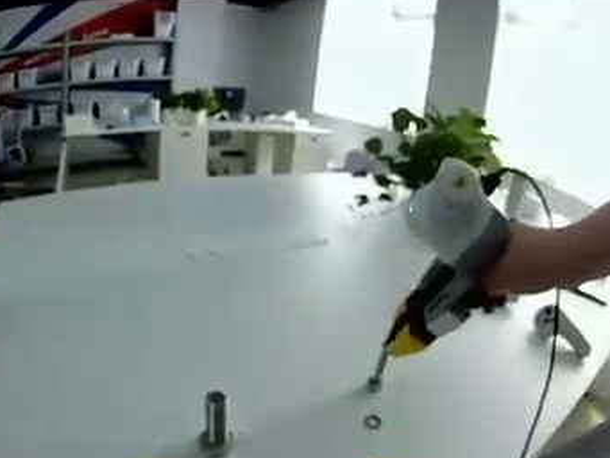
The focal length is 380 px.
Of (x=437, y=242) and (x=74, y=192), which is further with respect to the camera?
(x=74, y=192)

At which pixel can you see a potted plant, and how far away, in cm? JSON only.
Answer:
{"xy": [439, 144], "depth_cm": 100.9}

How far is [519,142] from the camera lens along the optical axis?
2.329 meters

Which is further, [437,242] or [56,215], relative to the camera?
[56,215]

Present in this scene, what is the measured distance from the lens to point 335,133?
4297mm

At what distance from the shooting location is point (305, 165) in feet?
12.170

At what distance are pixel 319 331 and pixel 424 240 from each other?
255mm

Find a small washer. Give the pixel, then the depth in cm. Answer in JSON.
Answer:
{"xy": [372, 423], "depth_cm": 35.8}

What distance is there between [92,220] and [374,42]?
3.698m

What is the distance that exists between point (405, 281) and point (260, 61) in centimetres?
584.4

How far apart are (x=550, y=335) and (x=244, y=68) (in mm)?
6041

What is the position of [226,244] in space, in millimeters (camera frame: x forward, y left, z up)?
(746, 156, -29)

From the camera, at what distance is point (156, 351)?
414 mm

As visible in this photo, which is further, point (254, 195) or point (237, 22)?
point (237, 22)

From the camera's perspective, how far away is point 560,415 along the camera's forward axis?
15.31 inches

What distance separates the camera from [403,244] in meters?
0.897

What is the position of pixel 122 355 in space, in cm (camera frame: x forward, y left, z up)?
(39.7, 21.7, -14.5)

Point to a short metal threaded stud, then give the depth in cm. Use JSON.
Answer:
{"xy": [215, 421], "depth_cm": 28.4}

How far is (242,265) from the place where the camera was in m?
0.667

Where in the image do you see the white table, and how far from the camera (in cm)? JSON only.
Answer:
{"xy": [113, 310], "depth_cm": 48.2}

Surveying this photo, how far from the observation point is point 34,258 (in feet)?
1.948
